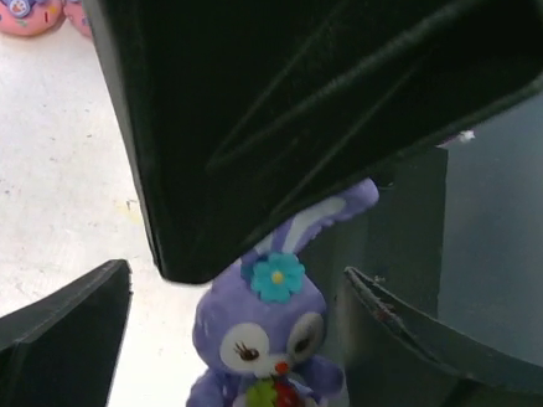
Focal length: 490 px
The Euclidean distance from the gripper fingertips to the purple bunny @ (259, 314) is 3 cm.
